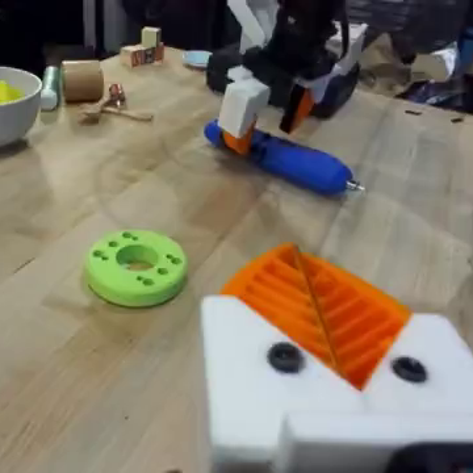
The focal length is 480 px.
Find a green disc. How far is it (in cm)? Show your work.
Position in the image: (137, 264)
Endpoints: (86, 268), (185, 268)
Size in pixels = 185 - 86 = 99 px
Actual size ~ 8.5 cm
Distance = focal length * actual size / size in pixels = 480 * 8.5 / 99 = 41.2 cm
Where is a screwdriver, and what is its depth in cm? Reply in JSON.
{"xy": [306, 166], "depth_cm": 56.1}
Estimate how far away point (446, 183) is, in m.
0.626
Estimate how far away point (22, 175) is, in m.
0.566
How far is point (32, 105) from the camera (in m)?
0.588
